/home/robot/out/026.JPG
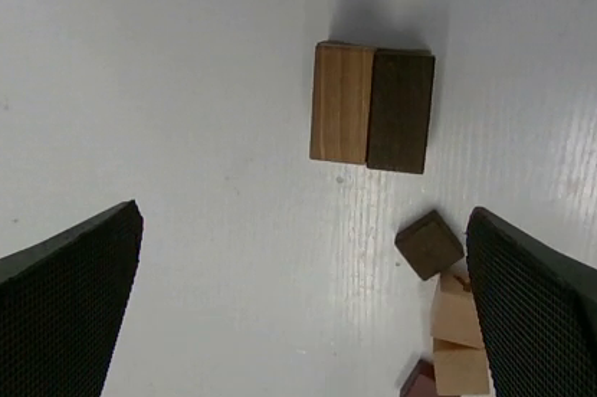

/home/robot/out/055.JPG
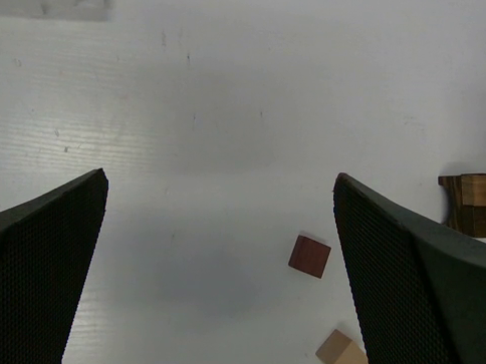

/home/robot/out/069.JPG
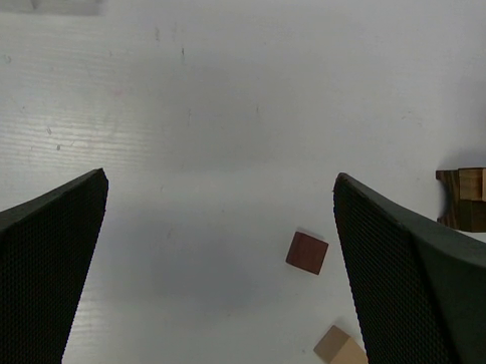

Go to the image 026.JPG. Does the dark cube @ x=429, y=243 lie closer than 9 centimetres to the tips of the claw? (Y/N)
N
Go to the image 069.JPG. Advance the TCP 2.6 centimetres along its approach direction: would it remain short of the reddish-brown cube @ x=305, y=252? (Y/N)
Y
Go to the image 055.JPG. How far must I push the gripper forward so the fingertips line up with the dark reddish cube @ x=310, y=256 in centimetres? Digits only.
5.7
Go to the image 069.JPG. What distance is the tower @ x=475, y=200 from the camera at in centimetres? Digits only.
37.1
